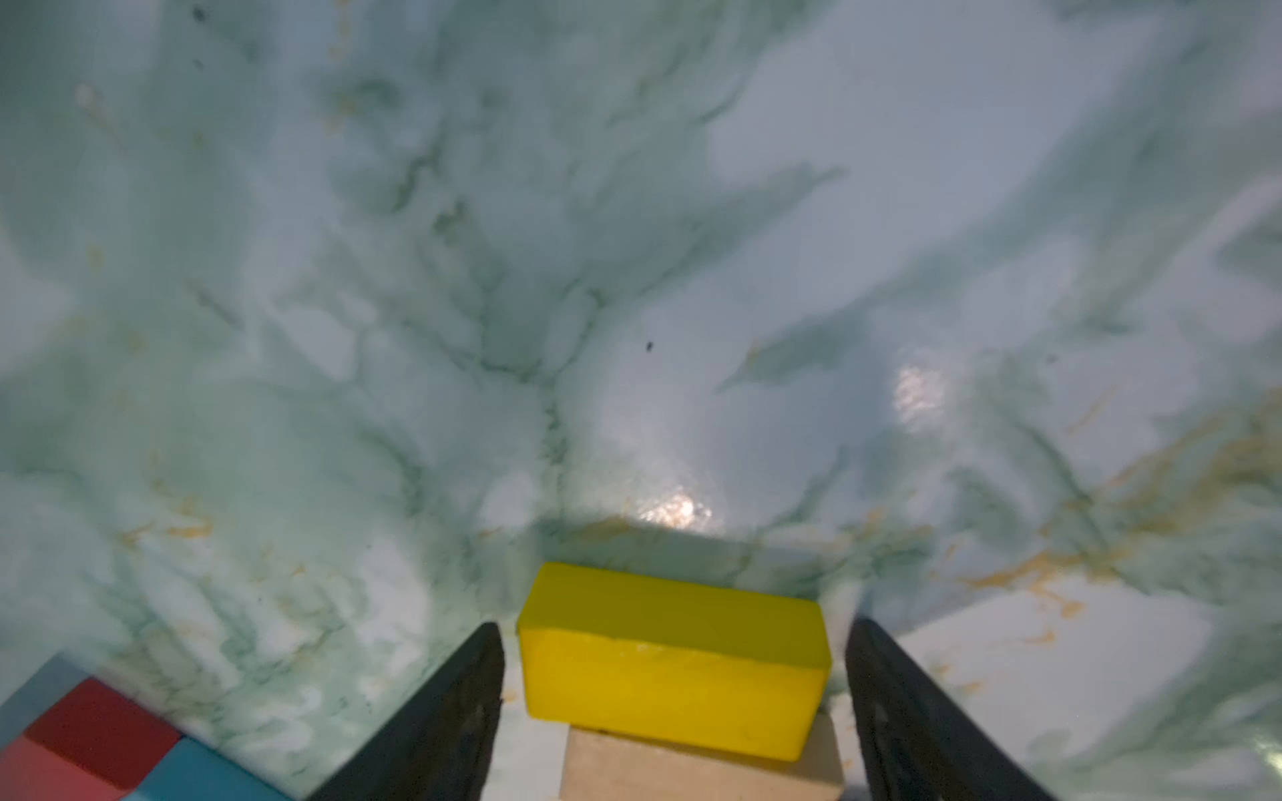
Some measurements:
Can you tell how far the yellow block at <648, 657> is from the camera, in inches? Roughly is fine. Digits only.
3

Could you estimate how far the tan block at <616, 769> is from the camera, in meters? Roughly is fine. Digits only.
0.09

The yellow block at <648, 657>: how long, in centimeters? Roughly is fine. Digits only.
6

